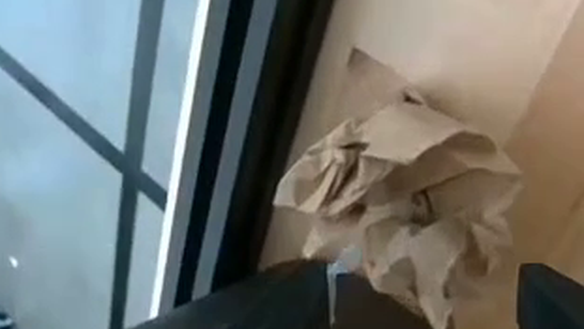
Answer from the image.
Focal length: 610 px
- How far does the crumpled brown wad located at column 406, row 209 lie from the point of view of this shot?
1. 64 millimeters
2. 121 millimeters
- 2
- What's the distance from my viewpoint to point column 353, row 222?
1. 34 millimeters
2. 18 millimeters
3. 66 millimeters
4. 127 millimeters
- 4
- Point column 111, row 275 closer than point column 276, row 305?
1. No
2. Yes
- 1
